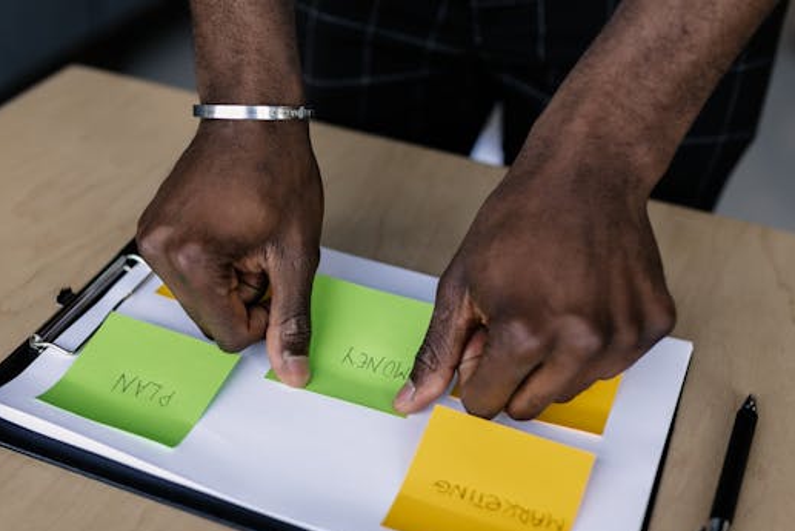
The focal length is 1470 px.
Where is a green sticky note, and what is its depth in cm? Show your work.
Position in the image: (143, 379)
Endpoints: (40, 396), (226, 377)
Apparent size = sqrt((226 - 40)^2 + (396 - 377)^2) = 187 px
Actual size ≈ 8.6 cm
Depth = focal length * actual size / apparent size = 1470 * 8.6 / 187 = 67.6 cm
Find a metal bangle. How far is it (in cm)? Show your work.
Position in the image: (251, 113)
Endpoints: (192, 111), (314, 113)
Apparent size = sqrt((314 - 192)^2 + (113 - 111)^2) = 122 px
Actual size ≈ 6.0 cm
Depth = focal length * actual size / apparent size = 1470 * 6.0 / 122 = 72.3 cm
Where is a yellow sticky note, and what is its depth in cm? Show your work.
Position in the image: (492, 491)
Endpoints: (408, 473), (578, 510)
Apparent size = sqrt((578 - 408)^2 + (510 - 473)^2) = 174 px
Actual size ≈ 7.4 cm
Depth = focal length * actual size / apparent size = 1470 * 7.4 / 174 = 62.5 cm
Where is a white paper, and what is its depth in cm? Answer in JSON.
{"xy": [374, 459], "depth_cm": 63.8}
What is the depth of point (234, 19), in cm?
75.9
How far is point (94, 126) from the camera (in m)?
0.896
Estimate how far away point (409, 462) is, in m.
0.636
